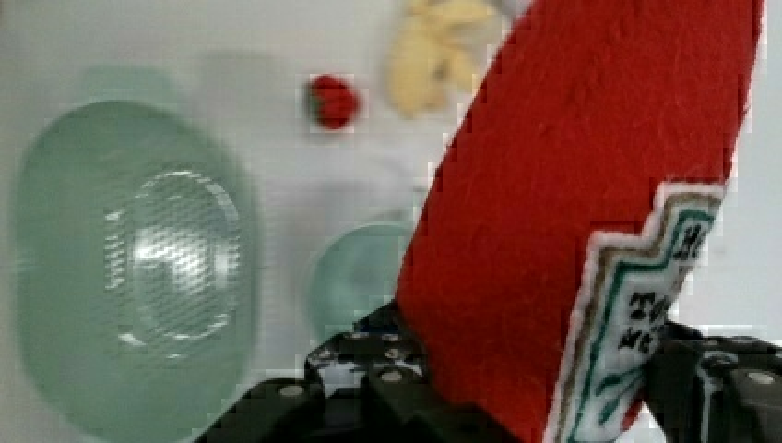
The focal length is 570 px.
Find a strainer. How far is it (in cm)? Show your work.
Location: (130, 268)
Edges: (19, 271), (257, 271)
Span in pixels = 257 - 19 = 238 px
Physical span ≈ 18.6 cm
Distance from the camera = focal length · physical span / span in pixels = 570 · 18.6 / 238 = 44.5 cm
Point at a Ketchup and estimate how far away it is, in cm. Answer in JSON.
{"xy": [591, 185], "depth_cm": 11.7}
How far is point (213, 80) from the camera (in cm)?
46.4
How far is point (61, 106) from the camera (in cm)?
46.1
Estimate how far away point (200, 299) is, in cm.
45.7
